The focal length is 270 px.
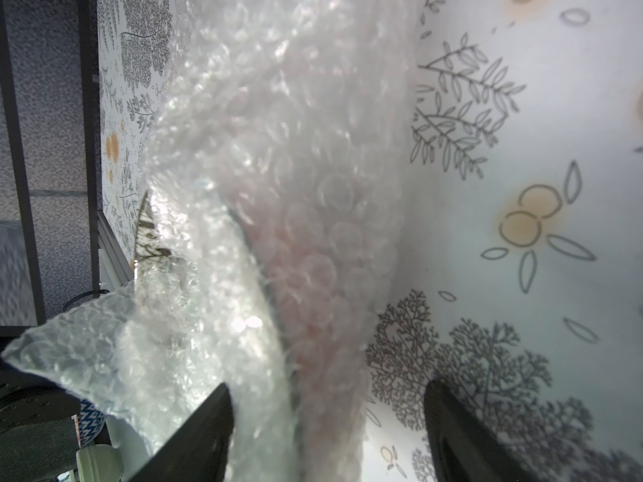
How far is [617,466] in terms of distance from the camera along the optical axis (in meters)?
0.064

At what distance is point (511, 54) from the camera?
0.072m

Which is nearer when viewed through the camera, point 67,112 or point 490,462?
point 490,462

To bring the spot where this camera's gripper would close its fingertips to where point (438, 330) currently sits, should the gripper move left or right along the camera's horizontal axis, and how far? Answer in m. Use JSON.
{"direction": "right", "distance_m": 0.038}

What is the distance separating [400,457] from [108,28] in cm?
49.4

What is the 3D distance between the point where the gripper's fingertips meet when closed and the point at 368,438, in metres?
0.041

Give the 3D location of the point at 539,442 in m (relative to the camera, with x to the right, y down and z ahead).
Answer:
(0.062, 0.053, 0.075)

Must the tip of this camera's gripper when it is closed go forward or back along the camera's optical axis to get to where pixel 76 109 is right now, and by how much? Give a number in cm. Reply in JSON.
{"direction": "forward", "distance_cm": 34.4}

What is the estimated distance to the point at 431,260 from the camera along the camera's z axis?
91 mm

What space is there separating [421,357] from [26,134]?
1.989 feet

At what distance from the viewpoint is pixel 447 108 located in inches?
3.29

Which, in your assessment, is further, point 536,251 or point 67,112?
point 67,112

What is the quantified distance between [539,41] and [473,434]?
0.095m

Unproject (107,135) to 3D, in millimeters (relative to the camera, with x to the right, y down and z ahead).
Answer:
(-306, -140, 393)

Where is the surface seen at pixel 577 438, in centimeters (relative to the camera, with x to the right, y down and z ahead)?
(6.7, 4.8, 6.9)

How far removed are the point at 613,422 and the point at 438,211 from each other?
2.55 inches

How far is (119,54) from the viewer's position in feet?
1.037

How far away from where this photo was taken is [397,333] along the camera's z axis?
102mm

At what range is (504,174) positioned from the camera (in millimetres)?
75

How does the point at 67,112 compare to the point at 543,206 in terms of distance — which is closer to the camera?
the point at 543,206

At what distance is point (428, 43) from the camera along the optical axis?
0.280 feet

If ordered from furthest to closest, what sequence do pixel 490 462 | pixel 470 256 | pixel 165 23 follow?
pixel 165 23 > pixel 470 256 > pixel 490 462

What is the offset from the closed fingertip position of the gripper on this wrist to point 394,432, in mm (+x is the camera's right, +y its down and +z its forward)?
(27, 21, 13)

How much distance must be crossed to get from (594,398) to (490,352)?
0.077 feet

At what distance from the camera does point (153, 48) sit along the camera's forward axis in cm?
24.4

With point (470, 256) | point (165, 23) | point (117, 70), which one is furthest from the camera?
point (117, 70)

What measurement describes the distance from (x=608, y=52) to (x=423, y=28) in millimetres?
47
